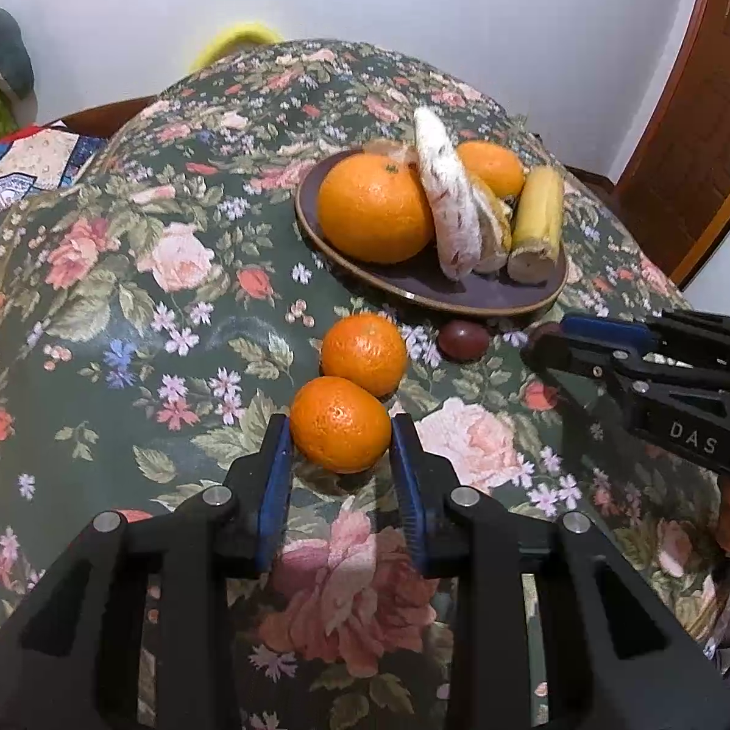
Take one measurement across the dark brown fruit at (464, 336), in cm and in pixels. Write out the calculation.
Physical size ≈ 2.0 cm
Edges: (464, 320), (464, 361)
Size in the image = 361 - 320 = 41 px
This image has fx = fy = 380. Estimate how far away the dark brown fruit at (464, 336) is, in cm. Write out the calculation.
Distance = focal length * physical size / size in the image = 380 * 2.0 / 41 = 18.5 cm
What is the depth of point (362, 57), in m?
0.481
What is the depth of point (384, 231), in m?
0.182
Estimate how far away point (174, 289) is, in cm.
17.8
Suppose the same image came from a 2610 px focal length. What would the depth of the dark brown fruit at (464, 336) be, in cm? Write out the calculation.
Distance = focal length * physical size / size in the image = 2610 * 2.0 / 41 = 127.3 cm
